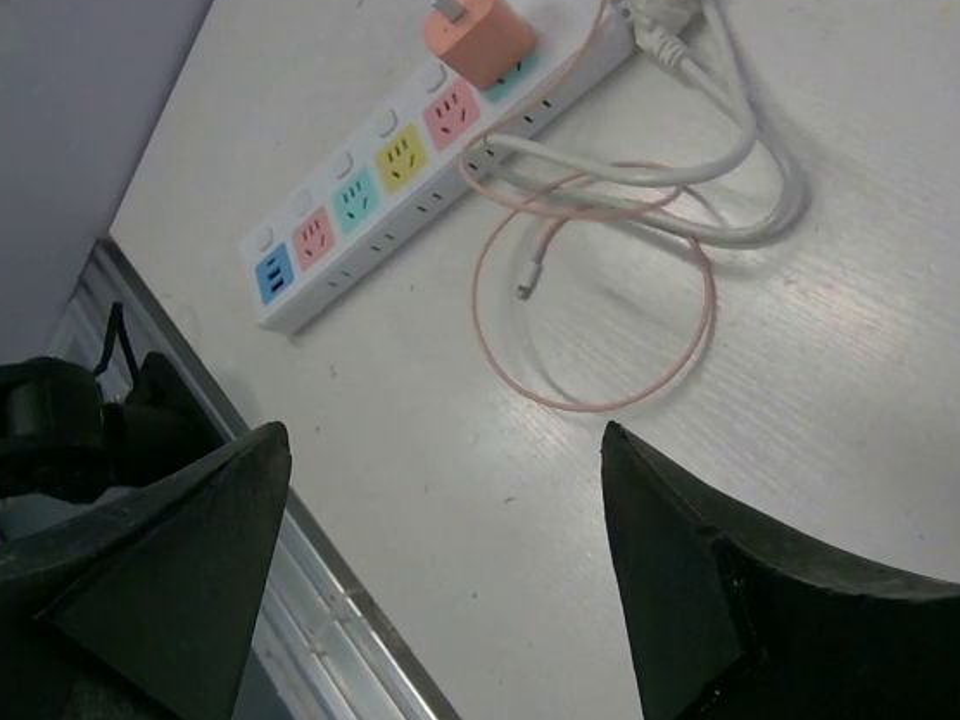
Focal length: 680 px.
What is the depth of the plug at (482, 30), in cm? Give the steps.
Actual span ≈ 4.2 cm
Endpoints: (447, 63), (509, 6)
Apparent span = √((509 - 447)² + (63 - 6)²) = 84 px
Depth = focal length · actual span / apparent span = 680 · 4.2 / 84 = 34.0 cm
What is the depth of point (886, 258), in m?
0.275
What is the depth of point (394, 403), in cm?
42.4
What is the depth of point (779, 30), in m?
0.316
